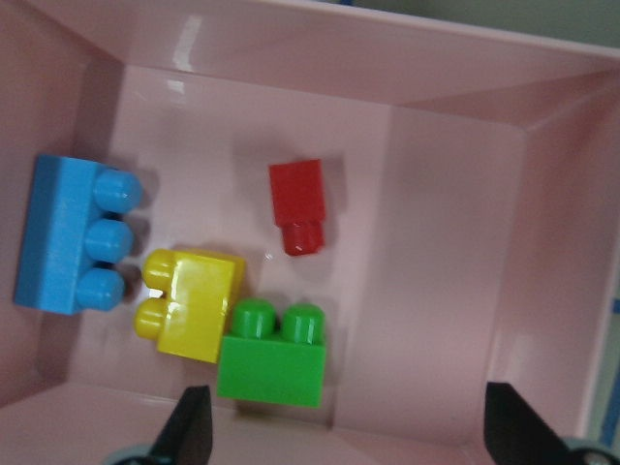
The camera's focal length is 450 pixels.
Point to the box, then give the depth in metres.
=> (339, 44), 0.220 meters
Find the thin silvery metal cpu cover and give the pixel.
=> I don't see any thin silvery metal cpu cover in this image.
